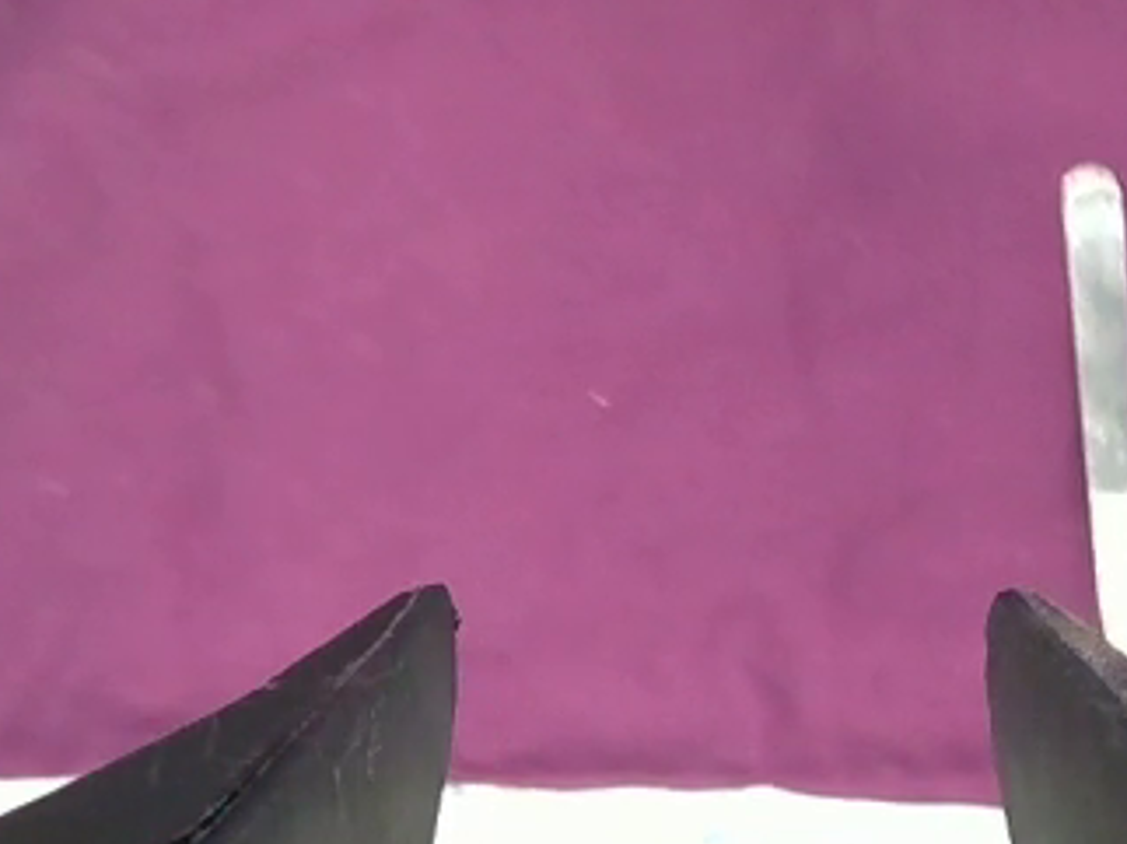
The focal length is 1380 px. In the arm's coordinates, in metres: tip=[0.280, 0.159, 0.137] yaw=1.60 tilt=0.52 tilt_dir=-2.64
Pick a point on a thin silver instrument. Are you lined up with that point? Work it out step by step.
Thin silver instrument: pixel (1097, 236)
Spot straight below the gripper: (892, 295)
Error right in the picture ≈ 0.035 m
Error up in the picture ≈ 0.014 m
Picture right, in the arm's axes = (cos(yaw), sin(yaw)) = (cos(1.60), sin(1.60)) = (-0.029, 1.000)
Picture up, in the arm's axes = (-sin(yaw), cos(yaw)) = (-1.000, -0.029)
Move = error right × picture right + error up × picture up = 0.035 × (-0.029, 1.000) + 0.014 × (-1.000, -0.029) = (-0.015, 0.035) m
Goal = tip + move = (0.280, 0.159) + (-0.015, 0.035) = (0.265, 0.194) m
Length of the move = √((-0.015)² + 0.035²) = 0.038 m
Lined up (within 0.02 m)? 0.038 ≥ 0.02, so no
